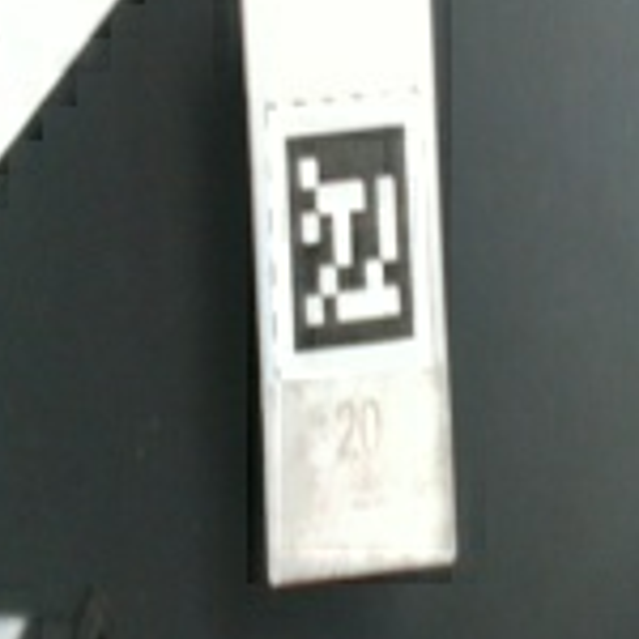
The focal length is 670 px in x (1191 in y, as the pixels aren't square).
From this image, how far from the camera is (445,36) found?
0.14 metres

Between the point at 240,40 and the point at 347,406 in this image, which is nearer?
the point at 347,406

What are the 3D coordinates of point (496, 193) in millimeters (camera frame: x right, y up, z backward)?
(37, 15, -137)

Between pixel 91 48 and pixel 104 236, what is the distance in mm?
21

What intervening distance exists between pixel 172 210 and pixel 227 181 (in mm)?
12

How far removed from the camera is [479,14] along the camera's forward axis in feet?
0.45

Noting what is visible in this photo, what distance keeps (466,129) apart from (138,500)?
0.08m

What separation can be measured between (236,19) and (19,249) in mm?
50

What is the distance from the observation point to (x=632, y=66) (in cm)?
13.8

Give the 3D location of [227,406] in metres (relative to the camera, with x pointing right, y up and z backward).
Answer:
(-0.018, -0.010, -0.136)

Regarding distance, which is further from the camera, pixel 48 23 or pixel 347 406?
pixel 48 23

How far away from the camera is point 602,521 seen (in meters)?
0.14

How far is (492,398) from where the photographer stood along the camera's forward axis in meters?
0.14

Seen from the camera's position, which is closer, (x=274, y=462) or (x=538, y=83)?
(x=274, y=462)

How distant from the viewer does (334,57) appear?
0.353 feet

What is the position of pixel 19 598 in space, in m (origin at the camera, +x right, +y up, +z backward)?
(-0.058, -0.031, -0.136)

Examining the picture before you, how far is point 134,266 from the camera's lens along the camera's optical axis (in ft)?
0.45

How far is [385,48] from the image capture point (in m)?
0.11

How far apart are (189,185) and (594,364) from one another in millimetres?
85

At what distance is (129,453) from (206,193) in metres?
0.03

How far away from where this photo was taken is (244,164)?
5.40 inches
